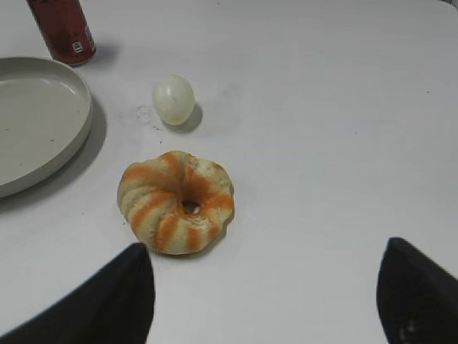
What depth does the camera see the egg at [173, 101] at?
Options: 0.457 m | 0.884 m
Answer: 0.457 m
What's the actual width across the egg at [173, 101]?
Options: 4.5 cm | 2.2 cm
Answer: 4.5 cm
